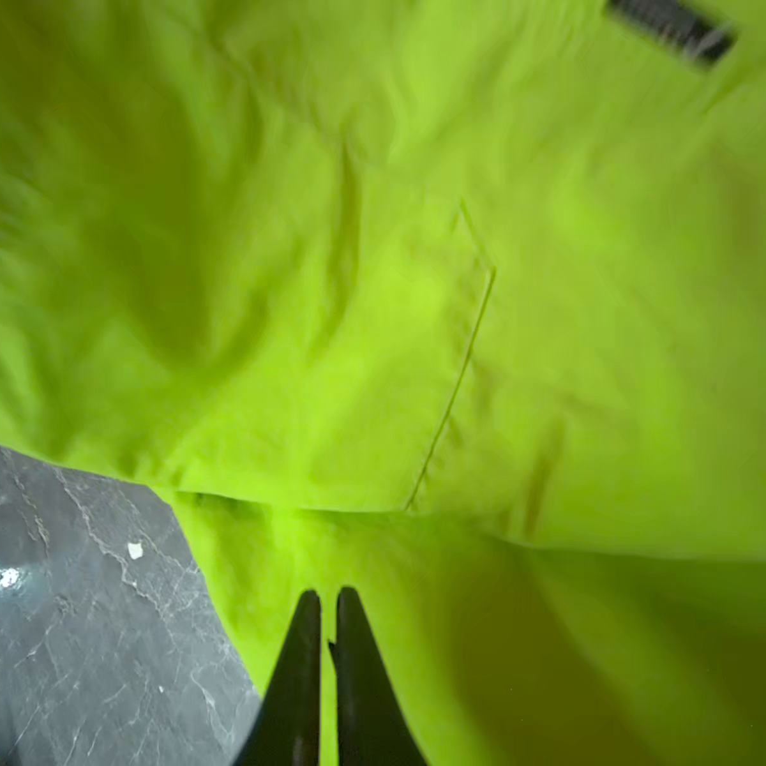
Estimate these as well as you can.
Prompt: would 0.044 m of forward travel leave the gripper short of the small black label seen at column 680, row 27
(Y/N)
Response: Y.

Prompt: State the up/down offset of the small black label seen at column 680, row 27 from the gripper's pointing line in the gripper's frame.
Response: Up: 0.113 m.

Prompt: How far to the left or right of where the gripper is pointing is the small black label seen at column 680, row 27?
Response: Right: 0.099 m.

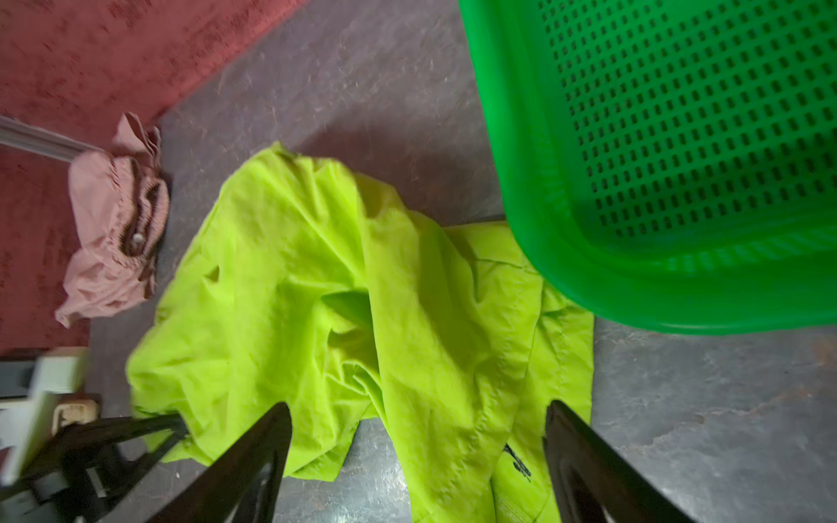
Prompt: would 0.22 m of forward travel leave the gripper short of the green basket seen at column 661, row 110
(Y/N)
Response: N.

Prompt: State the up/down offset of the green basket seen at column 661, row 110 from the gripper's pointing line in the gripper's frame.
Response: Up: 0.080 m.

Prompt: How far to the left or right of where the gripper is pointing is the green basket seen at column 661, row 110?
Response: Right: 0.165 m.

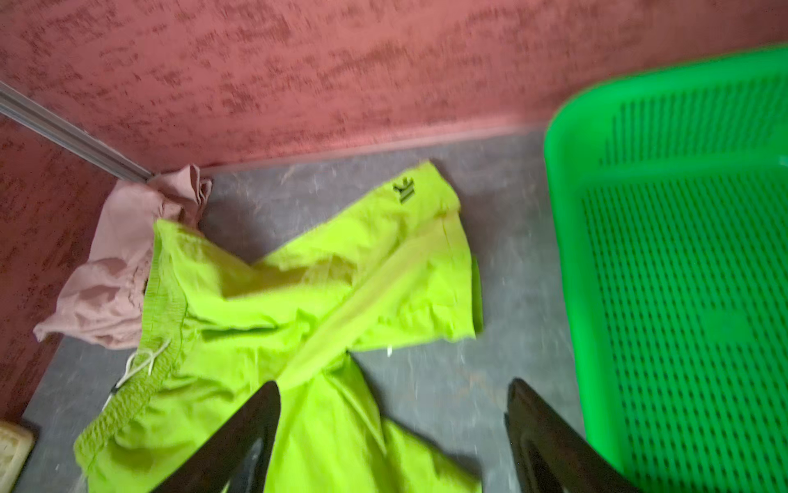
Prompt: would 0.4 m of forward travel leave the gripper short of the black printed logo seen at column 406, row 189
(Y/N)
Response: N.

Prompt: How far to the left or right of where the gripper is pointing is the lime green shorts seen at column 367, row 283?
Response: Left: 0.020 m.

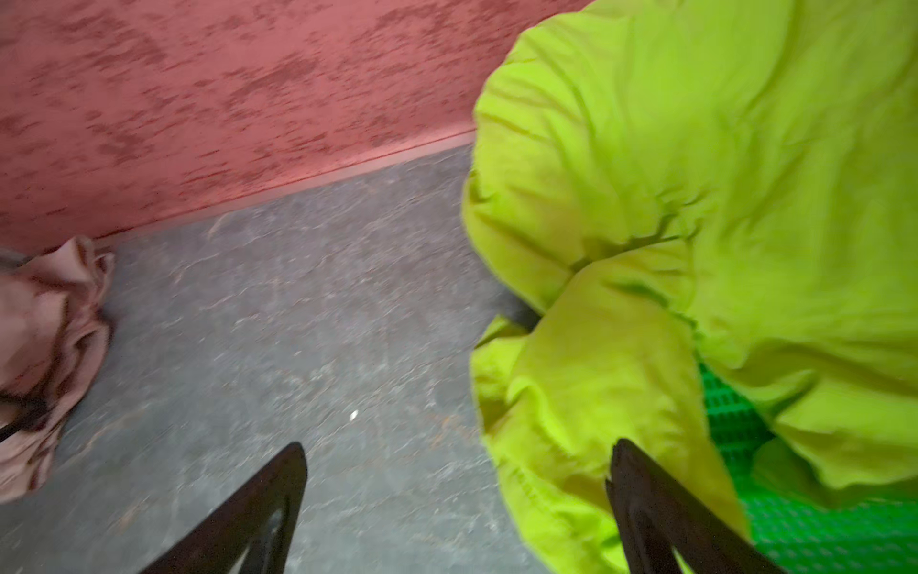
Prompt: would 0.02 m of forward travel leave the gripper short of the bright green perforated basket seen at column 817, row 533
(Y/N)
Response: Y.

Prompt: How far to the left or right of where the gripper is pointing is the bright green perforated basket seen at column 817, row 533?
Response: Right: 0.242 m.

